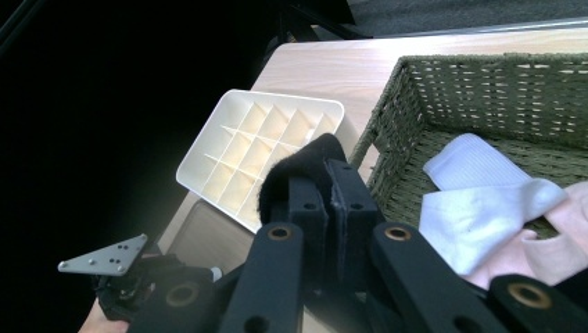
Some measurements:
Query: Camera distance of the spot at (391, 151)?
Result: Somewhere near 33.3 centimeters.
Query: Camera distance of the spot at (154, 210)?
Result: Somewhere near 135.3 centimeters.
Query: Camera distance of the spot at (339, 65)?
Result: Somewhere near 54.0 centimeters.
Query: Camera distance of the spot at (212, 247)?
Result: Somewhere near 51.4 centimeters.
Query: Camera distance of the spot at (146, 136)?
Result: Somewhere near 127.1 centimeters.
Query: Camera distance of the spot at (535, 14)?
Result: Somewhere near 105.4 centimeters.
